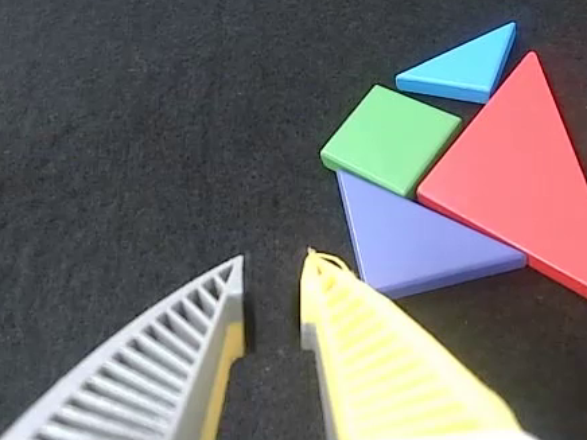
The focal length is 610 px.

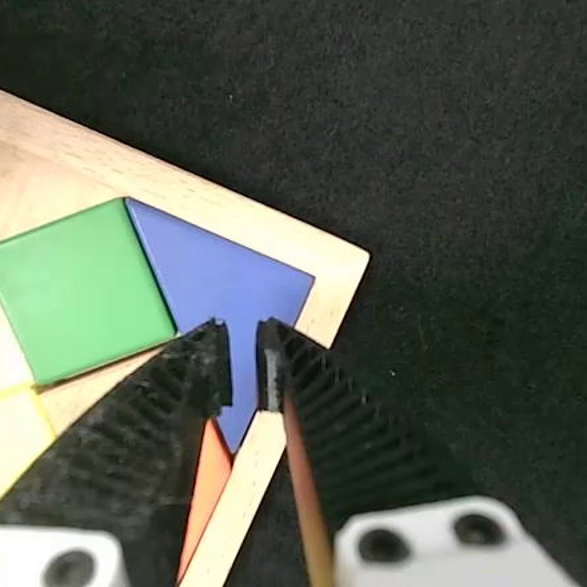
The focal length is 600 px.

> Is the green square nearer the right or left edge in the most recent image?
left
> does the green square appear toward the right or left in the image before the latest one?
right
